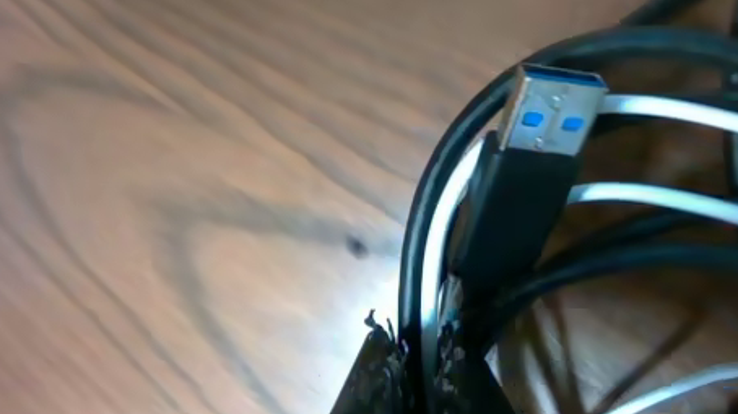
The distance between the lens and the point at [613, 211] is 12.1 cm.
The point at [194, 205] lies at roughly 18.4 cm from the camera.
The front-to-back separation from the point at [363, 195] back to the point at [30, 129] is 7.2 cm.
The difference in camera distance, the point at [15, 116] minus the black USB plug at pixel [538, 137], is 14.7 cm.
